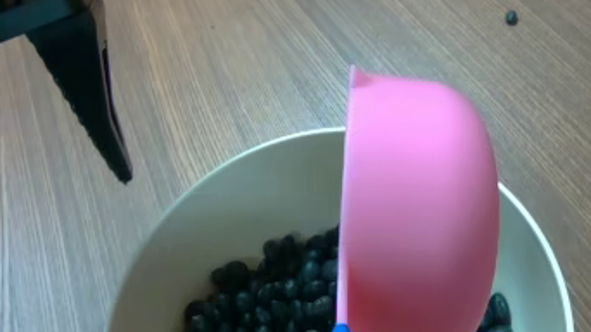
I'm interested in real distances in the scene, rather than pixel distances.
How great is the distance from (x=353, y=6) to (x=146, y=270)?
0.292 metres

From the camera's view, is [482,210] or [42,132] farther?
[42,132]

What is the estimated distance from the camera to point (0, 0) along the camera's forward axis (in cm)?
19.5

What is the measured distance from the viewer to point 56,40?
20.3 cm

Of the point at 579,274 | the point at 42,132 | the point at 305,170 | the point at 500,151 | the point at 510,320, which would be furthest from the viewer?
the point at 42,132

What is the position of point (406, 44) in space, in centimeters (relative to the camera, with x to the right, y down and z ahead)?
(8.3, -9.0, 40.7)

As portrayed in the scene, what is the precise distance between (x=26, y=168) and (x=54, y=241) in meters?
0.075

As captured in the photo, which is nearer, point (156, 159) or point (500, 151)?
point (500, 151)

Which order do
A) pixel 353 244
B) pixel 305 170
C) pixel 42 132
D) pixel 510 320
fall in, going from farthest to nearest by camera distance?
1. pixel 42 132
2. pixel 305 170
3. pixel 510 320
4. pixel 353 244

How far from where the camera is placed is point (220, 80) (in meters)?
0.431

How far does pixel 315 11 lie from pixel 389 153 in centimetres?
35.2

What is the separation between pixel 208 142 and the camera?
15.63 inches

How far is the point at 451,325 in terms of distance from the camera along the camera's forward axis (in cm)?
12.2

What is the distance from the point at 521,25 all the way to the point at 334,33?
139 mm

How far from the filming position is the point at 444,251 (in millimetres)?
119

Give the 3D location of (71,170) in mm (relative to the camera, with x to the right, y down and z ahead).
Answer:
(-157, 3, 413)

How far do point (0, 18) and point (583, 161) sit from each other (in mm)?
299

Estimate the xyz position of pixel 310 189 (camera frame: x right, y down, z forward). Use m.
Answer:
(0.008, 0.011, 0.265)

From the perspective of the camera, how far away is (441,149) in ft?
0.407

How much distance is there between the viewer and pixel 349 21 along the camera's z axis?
43.6 cm

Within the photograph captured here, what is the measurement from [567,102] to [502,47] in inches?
2.59

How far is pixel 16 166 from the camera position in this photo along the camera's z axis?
0.429m

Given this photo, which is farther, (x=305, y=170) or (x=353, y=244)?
(x=305, y=170)
